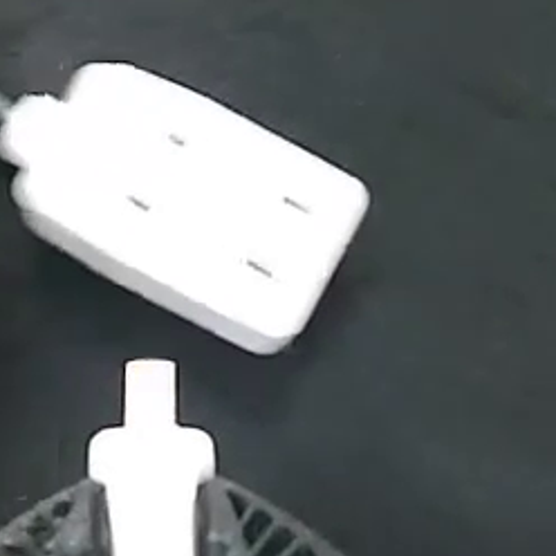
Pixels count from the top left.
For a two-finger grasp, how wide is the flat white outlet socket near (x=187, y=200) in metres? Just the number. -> 0.03
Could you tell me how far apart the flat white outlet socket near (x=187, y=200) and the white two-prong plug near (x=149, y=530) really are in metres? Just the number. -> 0.05
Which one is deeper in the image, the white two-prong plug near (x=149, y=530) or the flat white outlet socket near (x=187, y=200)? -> flat white outlet socket
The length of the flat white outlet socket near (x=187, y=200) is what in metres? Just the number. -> 0.06
